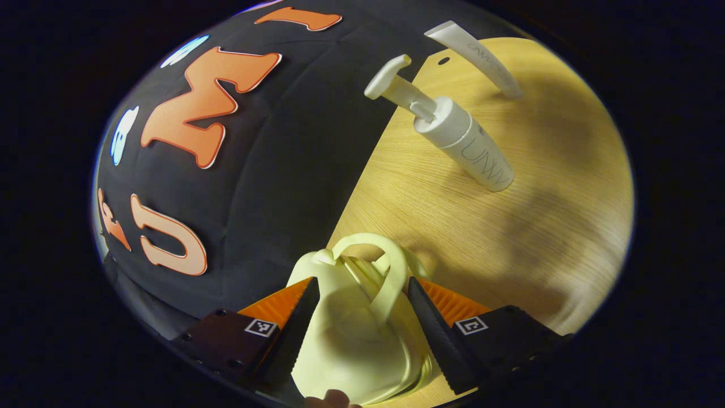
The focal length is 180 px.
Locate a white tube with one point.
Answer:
(481, 59)

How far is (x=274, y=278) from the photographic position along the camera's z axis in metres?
0.580

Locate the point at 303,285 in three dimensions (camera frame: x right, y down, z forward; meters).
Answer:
(-0.045, 0.069, 0.125)

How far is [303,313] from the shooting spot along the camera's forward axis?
0.323ft

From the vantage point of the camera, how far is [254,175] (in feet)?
1.439

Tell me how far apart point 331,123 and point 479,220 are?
45.1cm

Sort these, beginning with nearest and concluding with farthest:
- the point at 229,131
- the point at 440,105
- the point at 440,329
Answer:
the point at 440,329 → the point at 440,105 → the point at 229,131

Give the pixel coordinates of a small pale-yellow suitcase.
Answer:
(352, 340)

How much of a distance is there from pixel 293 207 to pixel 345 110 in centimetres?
36.4

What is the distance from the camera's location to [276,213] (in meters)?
0.512

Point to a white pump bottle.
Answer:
(464,141)

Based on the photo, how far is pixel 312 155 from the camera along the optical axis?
487 mm

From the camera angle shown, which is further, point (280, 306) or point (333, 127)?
point (333, 127)

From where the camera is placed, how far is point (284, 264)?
1.916 ft

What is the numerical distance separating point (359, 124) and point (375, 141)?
8.5 centimetres

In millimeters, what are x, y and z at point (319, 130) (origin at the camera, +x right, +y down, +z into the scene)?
(-117, -244, 447)

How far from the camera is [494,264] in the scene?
0.524ft

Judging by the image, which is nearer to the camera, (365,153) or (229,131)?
(229,131)

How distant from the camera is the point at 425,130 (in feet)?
0.422

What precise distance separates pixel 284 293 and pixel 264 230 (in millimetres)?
478

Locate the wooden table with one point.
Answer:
(538, 227)
